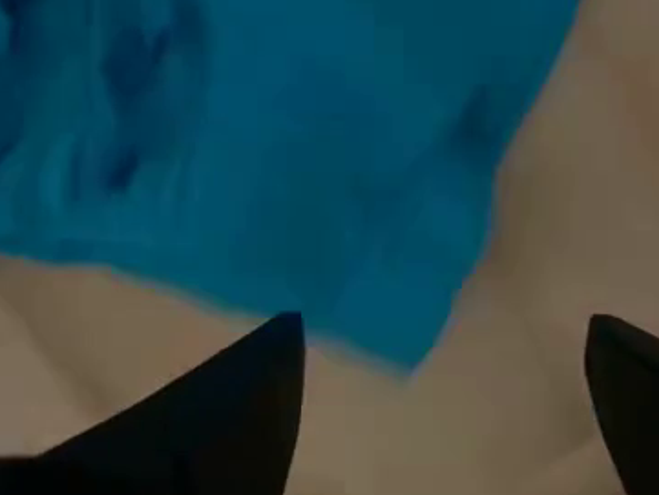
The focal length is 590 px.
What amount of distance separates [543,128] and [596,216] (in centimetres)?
3.1

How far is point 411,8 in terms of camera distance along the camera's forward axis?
0.549 ft

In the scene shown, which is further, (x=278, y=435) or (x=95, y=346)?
(x=95, y=346)

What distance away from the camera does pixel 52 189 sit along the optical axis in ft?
0.60

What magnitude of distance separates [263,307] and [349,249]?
0.03m

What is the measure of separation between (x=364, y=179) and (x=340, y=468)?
0.10 metres

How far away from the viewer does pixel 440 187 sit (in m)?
0.17

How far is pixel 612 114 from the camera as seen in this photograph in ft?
0.54

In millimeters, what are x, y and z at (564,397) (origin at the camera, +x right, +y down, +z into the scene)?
(76, 48, 182)

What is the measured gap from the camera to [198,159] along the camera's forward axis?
182mm

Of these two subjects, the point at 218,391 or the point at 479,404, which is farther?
the point at 479,404

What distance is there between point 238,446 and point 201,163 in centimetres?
12.2

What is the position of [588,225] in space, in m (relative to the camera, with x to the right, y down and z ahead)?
(0.079, -0.007, 0.171)

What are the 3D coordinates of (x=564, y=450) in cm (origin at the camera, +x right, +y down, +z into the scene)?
(7.7, 6.6, 18.5)

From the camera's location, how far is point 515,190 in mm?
173

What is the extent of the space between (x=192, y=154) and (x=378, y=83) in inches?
2.33

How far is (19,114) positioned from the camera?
0.604ft

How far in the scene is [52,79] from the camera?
7.19 inches

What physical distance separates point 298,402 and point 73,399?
0.13 meters

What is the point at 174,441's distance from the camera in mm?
64

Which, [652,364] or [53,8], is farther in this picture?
[53,8]
